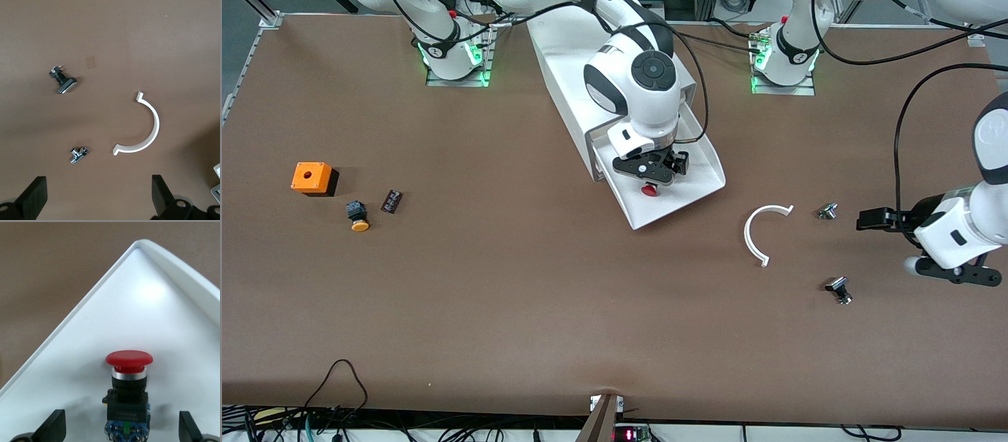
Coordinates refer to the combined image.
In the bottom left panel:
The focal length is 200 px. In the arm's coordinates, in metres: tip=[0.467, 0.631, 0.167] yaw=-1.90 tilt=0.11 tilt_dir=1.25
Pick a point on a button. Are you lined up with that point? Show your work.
Button: pixel (127, 397)
Where the gripper would land: (125, 412)
Gap right in the picture ≈ 0.001 m
Gap up in the picture ≈ 0.011 m
Picture right, in the arm's axes = (cos(yaw), sin(yaw)) = (cos(-1.90), sin(-1.90)) = (-0.323, -0.946)
Picture up, in the arm's axes = (-sin(yaw), cos(yaw)) = (0.946, -0.323)
Move = gap right · picture right + gap up · picture up = 0.001 · (-0.323, -0.946) + 0.011 · (0.946, -0.323) = (0.010, -0.004) m
Target = tip + move = (0.467, 0.631) + (0.010, -0.004) = (0.477, 0.627) m
Length of the move = √(0.010² + (-0.004)²) = 0.011 m
Lined up (within 0.02 m)? 0.011 < 0.02, so yes
